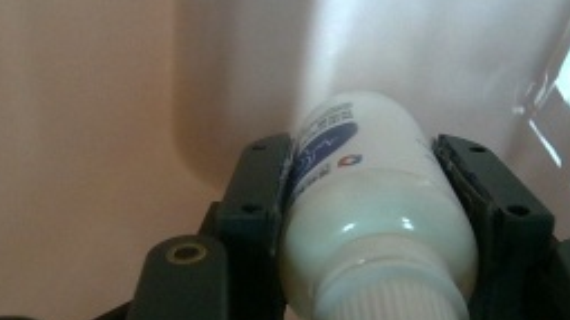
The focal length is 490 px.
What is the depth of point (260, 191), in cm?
8.4
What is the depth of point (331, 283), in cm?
6.8
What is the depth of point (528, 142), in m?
0.132
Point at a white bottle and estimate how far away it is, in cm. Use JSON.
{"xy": [378, 247], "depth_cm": 7.0}
